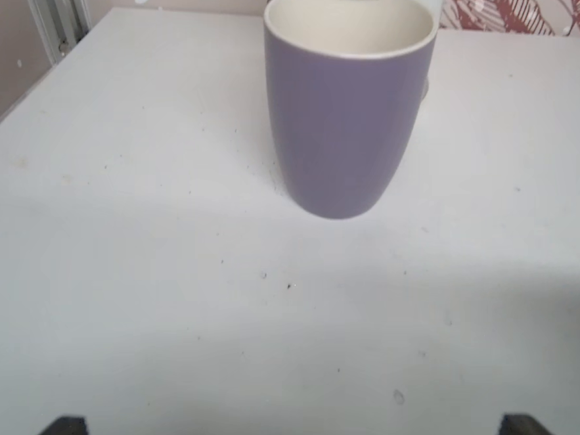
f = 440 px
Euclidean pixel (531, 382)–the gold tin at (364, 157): gold tin not visible
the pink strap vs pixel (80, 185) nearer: not in the image
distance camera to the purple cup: 19.7 cm
